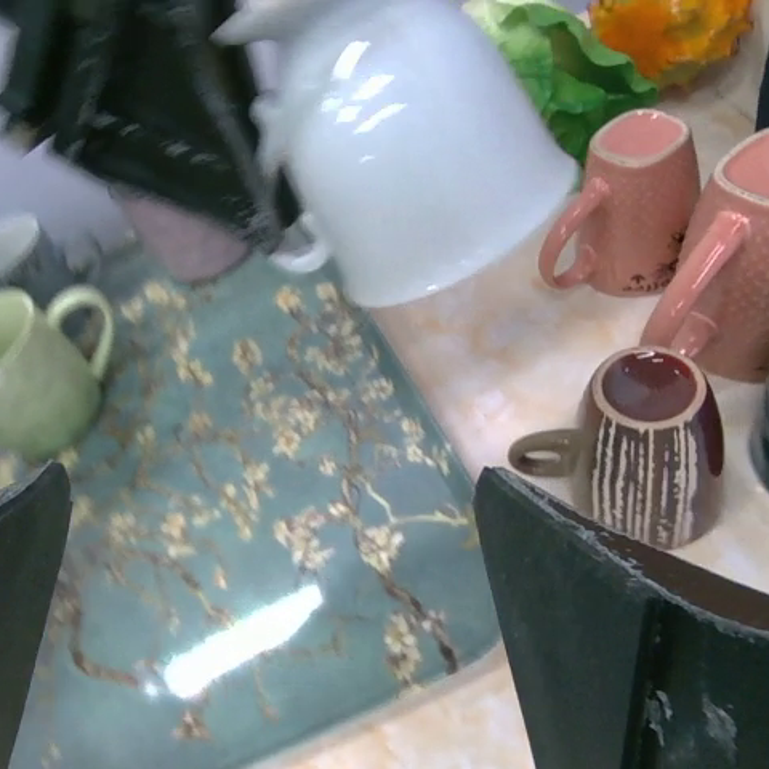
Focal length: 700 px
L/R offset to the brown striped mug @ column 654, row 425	144 millimetres to the right
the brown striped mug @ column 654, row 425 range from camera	265 millimetres
